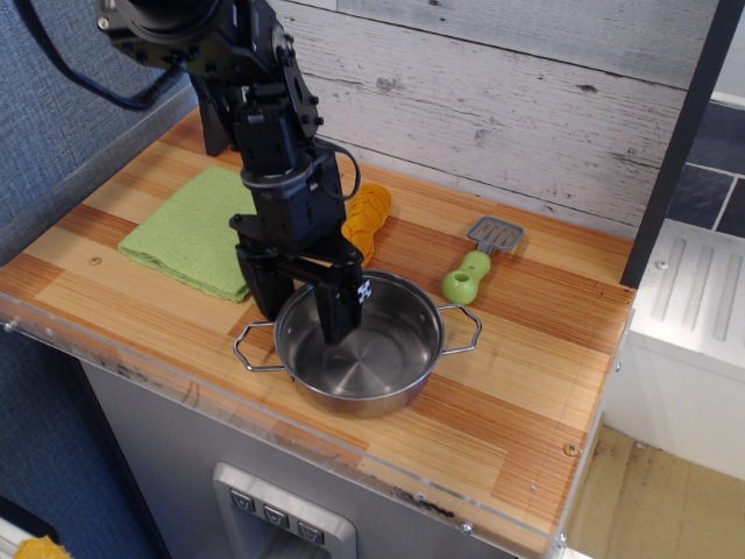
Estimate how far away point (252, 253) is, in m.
0.436
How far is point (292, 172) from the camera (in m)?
0.377
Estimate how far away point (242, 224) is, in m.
0.433
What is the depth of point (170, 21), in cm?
26.9
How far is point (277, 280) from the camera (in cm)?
45.5
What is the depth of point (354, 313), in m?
0.432
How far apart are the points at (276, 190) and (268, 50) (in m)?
0.078
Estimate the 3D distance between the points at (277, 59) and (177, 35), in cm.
7.7
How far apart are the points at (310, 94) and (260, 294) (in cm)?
13.1
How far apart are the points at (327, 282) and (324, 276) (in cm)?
0.6
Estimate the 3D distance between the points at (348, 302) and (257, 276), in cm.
6.7
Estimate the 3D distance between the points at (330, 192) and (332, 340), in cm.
8.8
